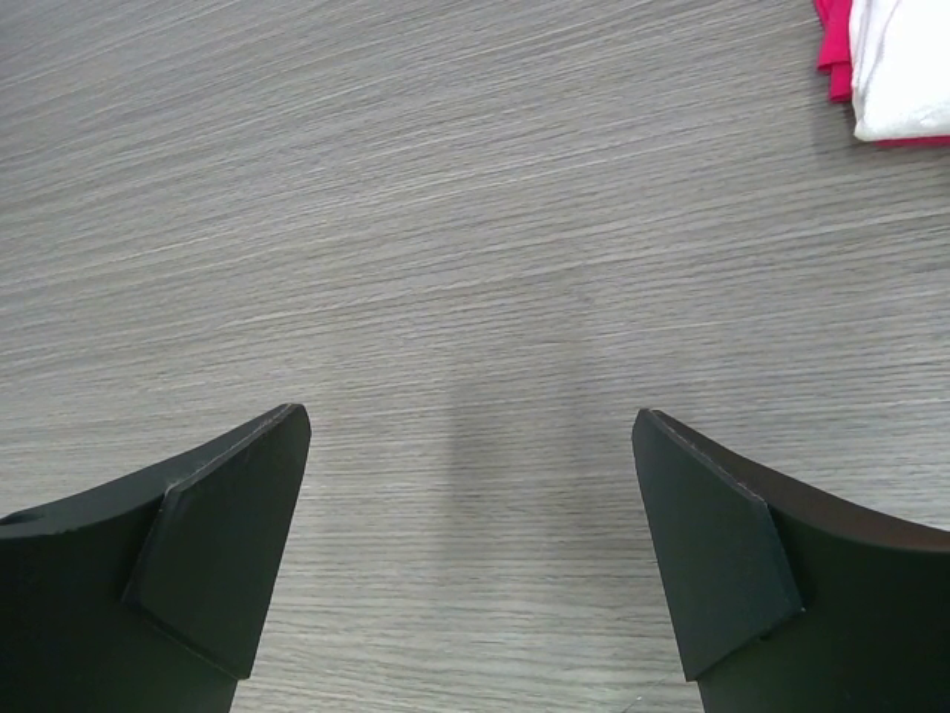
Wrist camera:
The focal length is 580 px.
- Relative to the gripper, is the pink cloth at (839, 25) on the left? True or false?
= False
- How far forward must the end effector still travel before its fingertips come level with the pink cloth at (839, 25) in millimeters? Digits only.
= 149
